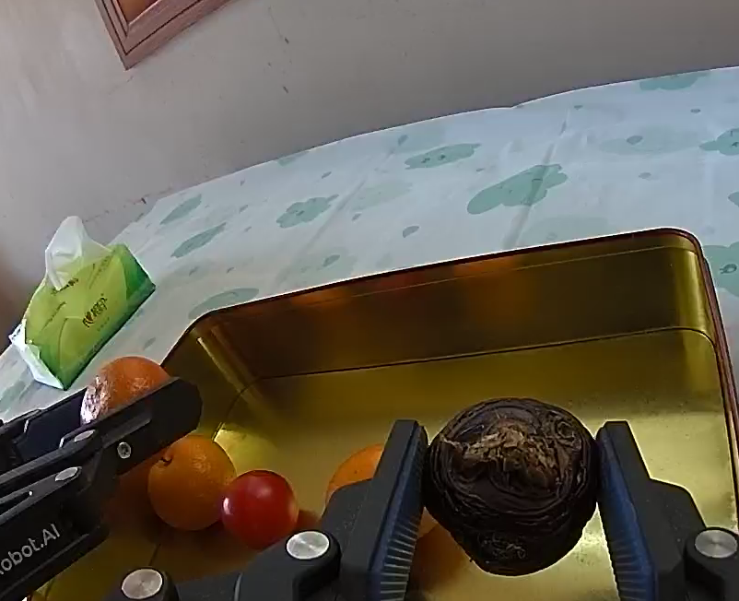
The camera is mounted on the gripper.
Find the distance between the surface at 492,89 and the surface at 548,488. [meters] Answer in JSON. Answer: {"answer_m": 0.588}
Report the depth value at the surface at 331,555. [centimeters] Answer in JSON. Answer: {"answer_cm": 8.0}
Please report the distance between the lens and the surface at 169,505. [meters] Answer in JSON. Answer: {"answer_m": 0.222}
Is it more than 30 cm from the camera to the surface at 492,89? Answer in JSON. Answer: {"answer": true}
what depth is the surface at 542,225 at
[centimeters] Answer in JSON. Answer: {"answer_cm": 30.6}
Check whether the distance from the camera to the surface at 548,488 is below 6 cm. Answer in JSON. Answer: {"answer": false}
